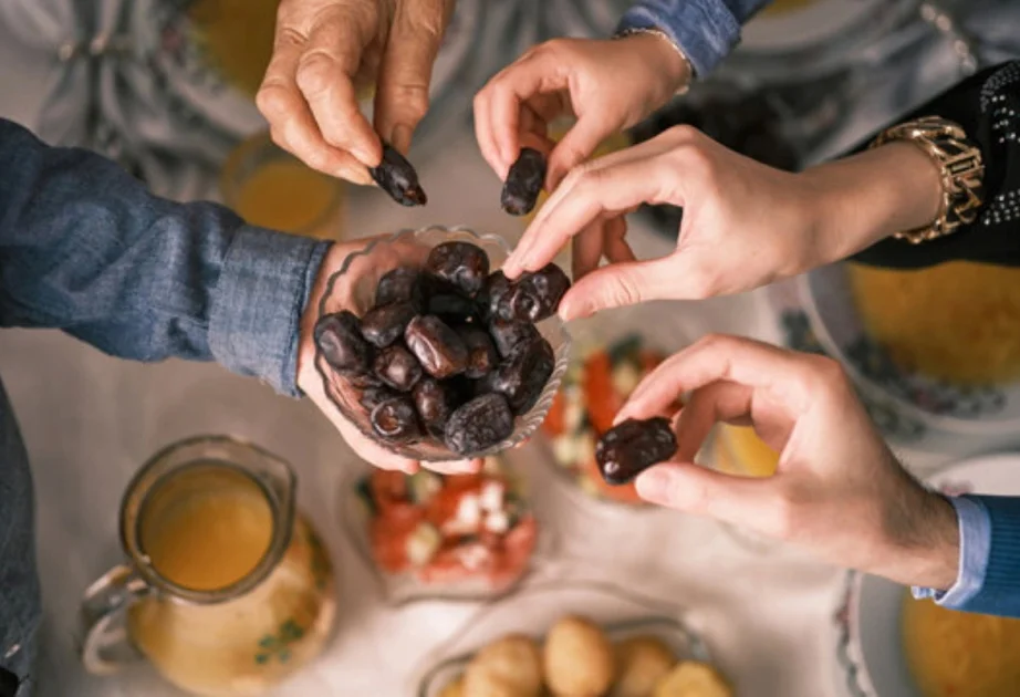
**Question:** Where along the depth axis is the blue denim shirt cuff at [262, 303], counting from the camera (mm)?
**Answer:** 753 mm.

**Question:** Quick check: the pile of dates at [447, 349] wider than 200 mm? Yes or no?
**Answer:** No.

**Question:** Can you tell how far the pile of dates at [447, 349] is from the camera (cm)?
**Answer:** 70.2 cm.

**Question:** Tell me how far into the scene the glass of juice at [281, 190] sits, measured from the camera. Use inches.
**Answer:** 36.7 in.

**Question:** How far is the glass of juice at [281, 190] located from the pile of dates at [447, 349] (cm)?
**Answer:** 27.5 cm.

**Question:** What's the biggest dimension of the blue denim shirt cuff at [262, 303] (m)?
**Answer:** 0.073 m.

